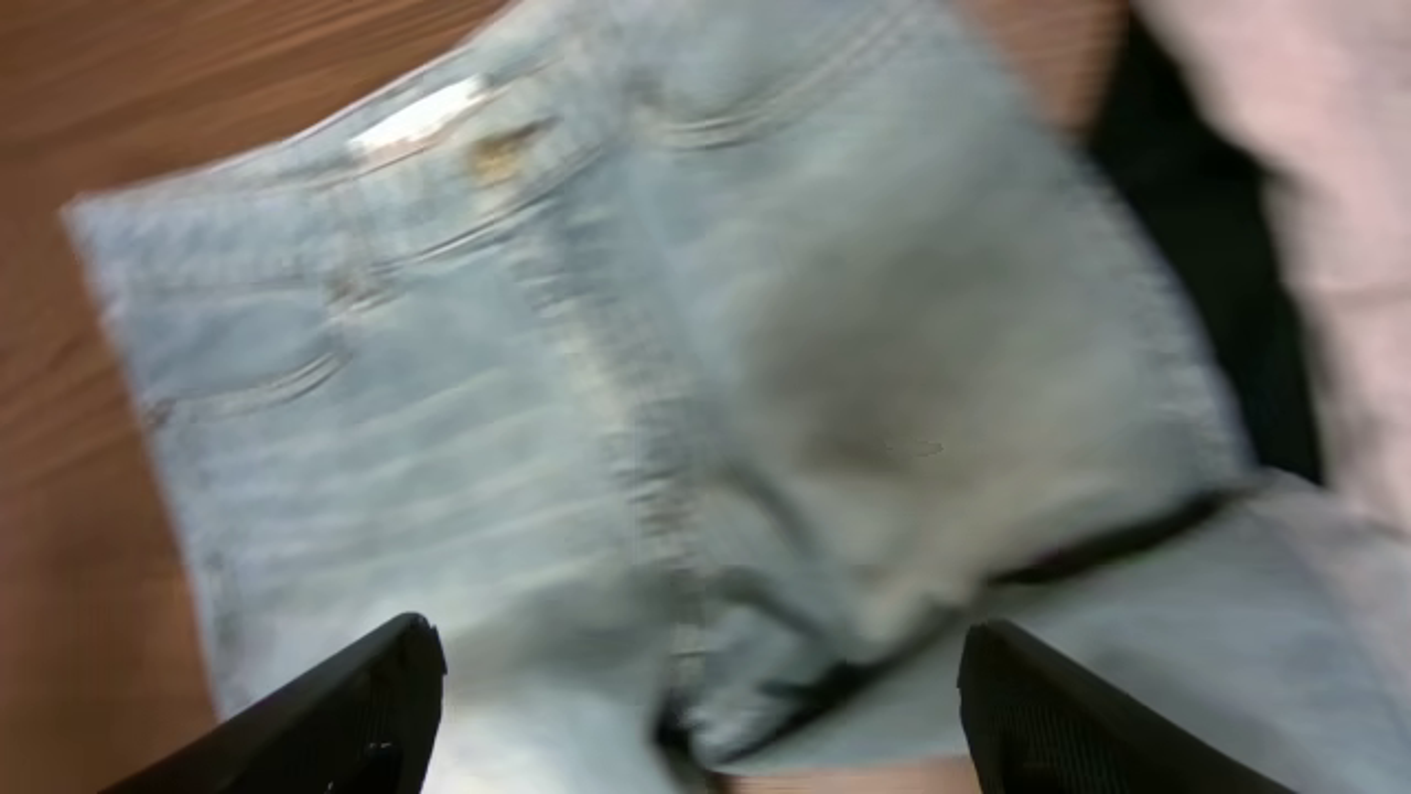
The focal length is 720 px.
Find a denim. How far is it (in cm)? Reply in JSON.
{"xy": [649, 395], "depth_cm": 29.2}
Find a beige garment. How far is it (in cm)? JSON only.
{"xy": [1295, 62], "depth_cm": 19.1}
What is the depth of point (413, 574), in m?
0.331
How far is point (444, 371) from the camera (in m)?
0.307
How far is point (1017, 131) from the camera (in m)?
0.246
